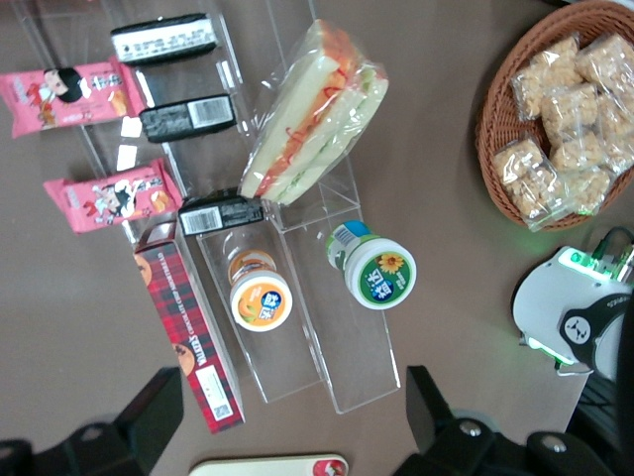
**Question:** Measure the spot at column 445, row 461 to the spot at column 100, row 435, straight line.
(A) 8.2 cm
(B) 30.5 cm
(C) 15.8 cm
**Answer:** A

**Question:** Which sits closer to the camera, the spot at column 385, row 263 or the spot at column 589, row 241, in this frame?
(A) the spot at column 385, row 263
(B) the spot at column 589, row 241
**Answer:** A

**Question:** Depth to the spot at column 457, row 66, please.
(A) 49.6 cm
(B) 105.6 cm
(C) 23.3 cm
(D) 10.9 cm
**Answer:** A

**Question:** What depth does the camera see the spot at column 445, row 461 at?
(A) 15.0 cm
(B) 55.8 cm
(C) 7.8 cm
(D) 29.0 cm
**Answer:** C

